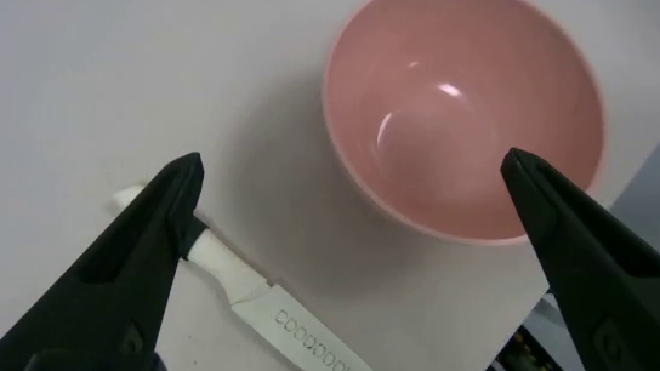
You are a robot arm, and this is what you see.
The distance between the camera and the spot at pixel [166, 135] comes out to 27 centimetres.
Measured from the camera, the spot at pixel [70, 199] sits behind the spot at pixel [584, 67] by 4 centimetres.
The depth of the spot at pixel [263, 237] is 26 centimetres.
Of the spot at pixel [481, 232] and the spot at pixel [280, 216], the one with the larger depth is the spot at pixel [280, 216].
